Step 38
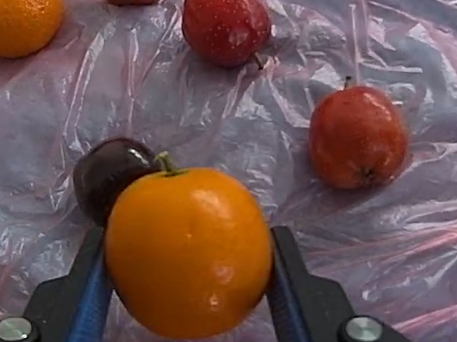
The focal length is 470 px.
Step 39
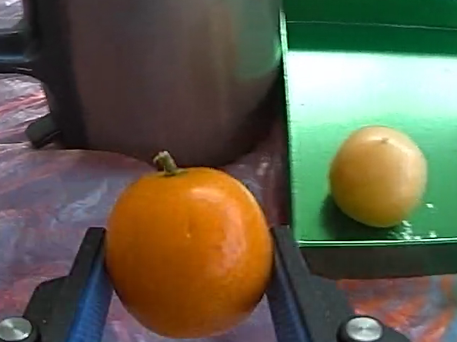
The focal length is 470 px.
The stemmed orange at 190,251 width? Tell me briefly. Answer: About 40 millimeters, judging by the image.
